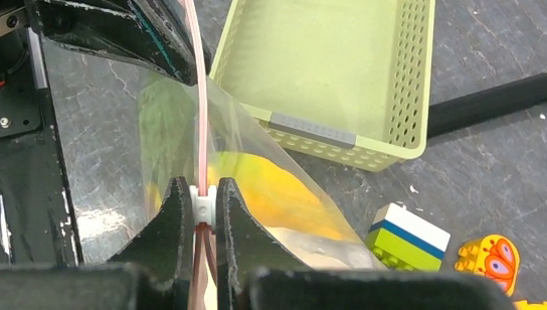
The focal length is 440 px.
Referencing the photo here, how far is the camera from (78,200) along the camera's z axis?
0.417 meters

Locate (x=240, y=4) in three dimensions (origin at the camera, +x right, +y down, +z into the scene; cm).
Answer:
(-3.7, -16.7, 47.4)

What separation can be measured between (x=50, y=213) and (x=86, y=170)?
55mm

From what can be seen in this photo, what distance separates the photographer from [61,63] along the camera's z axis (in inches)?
18.22

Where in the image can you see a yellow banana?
(283, 186)

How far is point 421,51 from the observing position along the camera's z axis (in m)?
0.475

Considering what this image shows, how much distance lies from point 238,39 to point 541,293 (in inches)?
16.42

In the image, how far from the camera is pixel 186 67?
0.180 m

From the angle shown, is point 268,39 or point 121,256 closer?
point 121,256

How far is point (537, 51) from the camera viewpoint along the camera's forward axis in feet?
1.985

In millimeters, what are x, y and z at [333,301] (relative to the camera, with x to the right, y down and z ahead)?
(4, 11, 34)

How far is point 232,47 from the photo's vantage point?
0.507 m

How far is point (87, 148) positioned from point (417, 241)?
1.126 ft

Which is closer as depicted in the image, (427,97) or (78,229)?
(78,229)

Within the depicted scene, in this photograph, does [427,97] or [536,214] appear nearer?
[427,97]

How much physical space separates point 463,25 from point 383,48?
0.408ft

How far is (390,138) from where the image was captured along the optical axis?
486mm

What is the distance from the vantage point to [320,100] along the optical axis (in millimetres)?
511
